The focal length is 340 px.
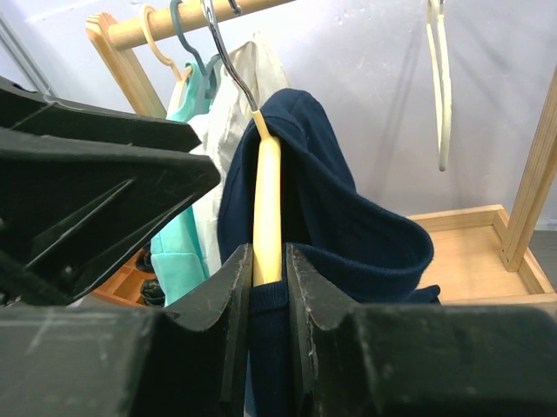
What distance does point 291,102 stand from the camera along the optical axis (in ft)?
0.74

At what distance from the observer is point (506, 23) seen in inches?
20.00

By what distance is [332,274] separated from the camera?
0.500ft

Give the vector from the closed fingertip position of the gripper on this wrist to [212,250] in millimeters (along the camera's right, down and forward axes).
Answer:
(-58, 20, 189)

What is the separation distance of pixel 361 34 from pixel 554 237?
0.55 m

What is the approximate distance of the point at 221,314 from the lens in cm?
7.4

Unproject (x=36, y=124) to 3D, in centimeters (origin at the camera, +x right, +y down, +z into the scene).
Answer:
(-10.3, -3.8, 14.7)

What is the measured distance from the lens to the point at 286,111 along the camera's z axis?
202mm

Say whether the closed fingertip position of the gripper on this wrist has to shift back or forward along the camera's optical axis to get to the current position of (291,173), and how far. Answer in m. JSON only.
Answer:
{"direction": "forward", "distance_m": 0.036}

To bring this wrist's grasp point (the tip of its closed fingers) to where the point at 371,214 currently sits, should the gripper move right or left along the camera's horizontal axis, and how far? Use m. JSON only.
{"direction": "right", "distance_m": 0.052}

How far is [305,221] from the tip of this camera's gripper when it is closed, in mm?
47

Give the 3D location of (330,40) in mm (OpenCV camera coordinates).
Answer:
(99, -303, 598)

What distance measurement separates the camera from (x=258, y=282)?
0.13 metres

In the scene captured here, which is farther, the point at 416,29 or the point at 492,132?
the point at 492,132

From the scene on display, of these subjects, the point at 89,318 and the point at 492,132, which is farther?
the point at 492,132

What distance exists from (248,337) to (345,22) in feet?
1.97

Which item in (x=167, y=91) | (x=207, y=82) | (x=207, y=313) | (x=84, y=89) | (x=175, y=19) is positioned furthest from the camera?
(x=84, y=89)

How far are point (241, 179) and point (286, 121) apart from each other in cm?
4.0

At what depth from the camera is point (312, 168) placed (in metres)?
0.18

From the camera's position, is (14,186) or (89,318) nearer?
(89,318)

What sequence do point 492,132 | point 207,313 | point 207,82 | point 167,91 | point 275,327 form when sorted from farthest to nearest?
point 167,91
point 492,132
point 207,82
point 275,327
point 207,313

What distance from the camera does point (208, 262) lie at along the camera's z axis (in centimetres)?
34.7

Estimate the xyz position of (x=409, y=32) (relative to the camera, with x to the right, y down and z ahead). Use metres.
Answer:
(0.221, -0.294, 0.553)

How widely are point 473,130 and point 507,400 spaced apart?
719 mm

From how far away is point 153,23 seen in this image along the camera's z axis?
0.37m

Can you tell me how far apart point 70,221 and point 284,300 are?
8.5cm

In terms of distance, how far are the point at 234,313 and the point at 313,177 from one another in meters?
0.11
